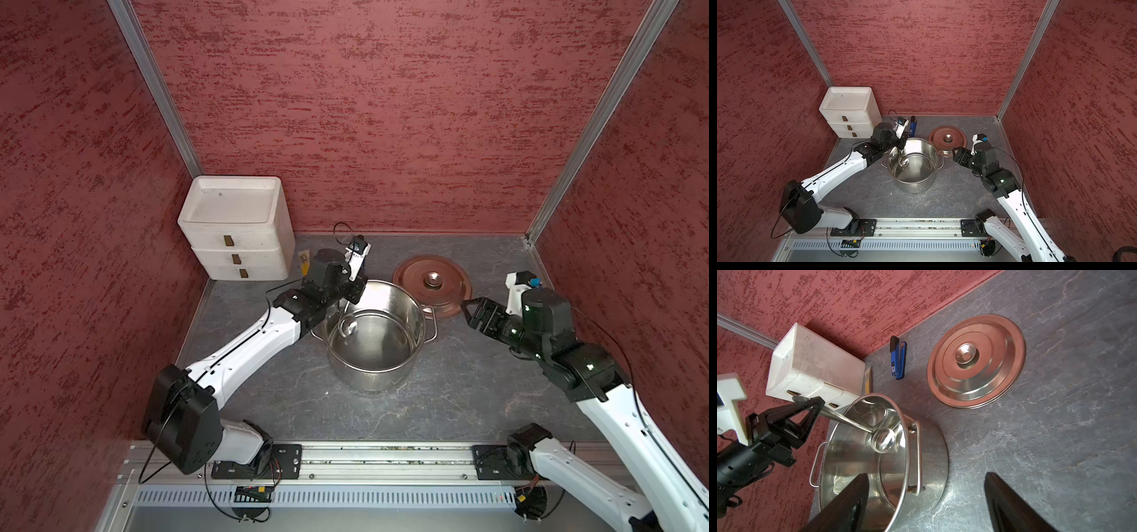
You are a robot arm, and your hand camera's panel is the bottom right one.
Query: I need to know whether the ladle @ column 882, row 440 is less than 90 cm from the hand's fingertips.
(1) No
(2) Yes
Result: 2
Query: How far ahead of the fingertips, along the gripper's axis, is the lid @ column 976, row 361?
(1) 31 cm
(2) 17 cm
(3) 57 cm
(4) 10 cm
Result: 1
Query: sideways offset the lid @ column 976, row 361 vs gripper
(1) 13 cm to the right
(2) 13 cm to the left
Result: 1
